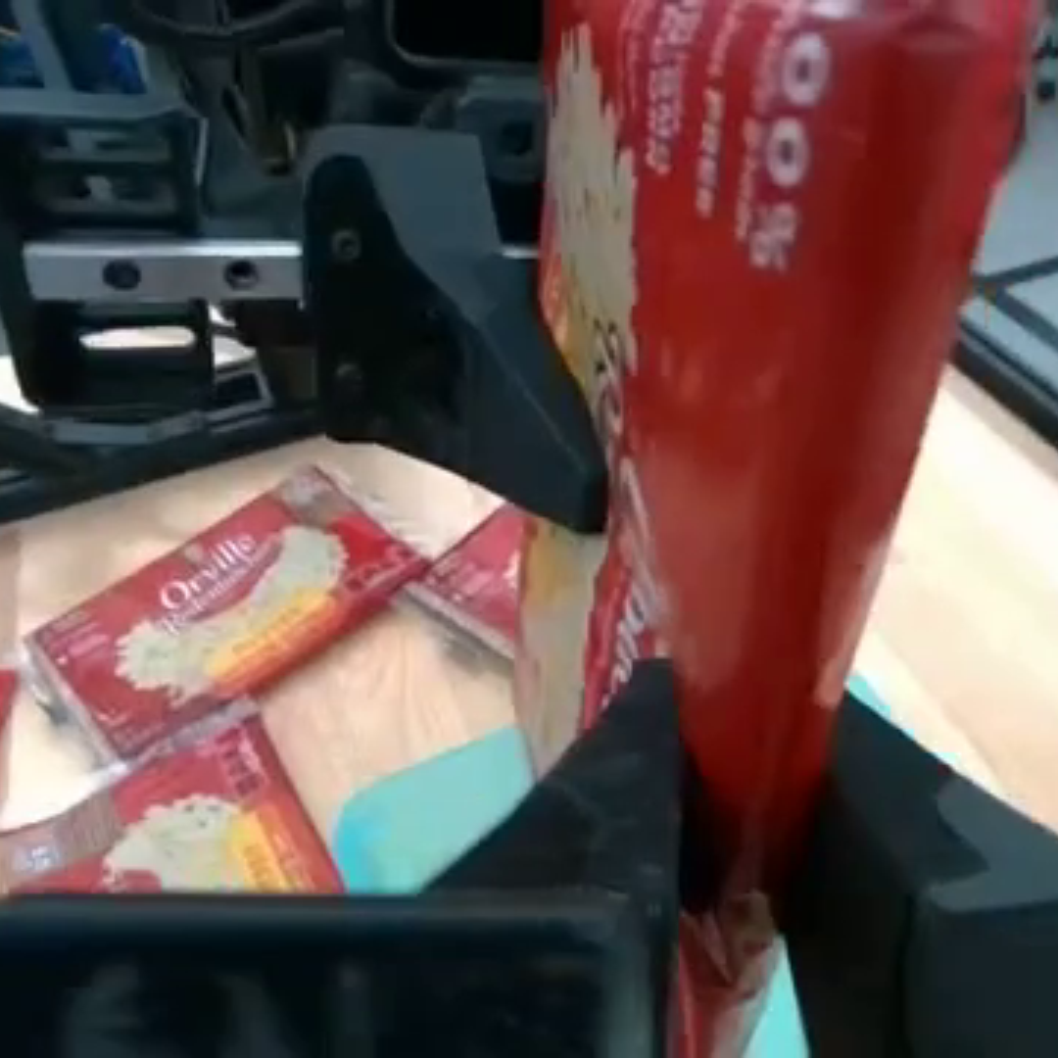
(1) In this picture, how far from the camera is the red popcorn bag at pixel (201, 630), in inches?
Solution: 17.3 inches
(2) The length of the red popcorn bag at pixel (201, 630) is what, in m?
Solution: 0.161 meters
